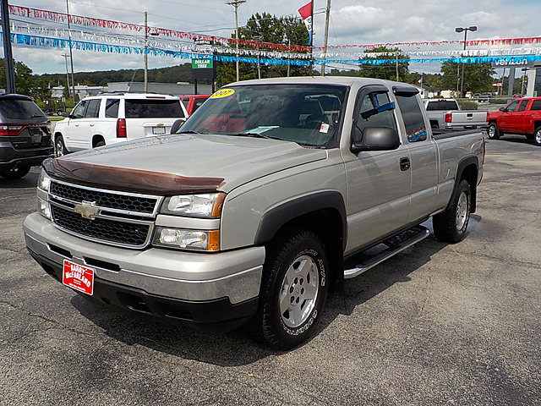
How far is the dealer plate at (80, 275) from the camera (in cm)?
274.8
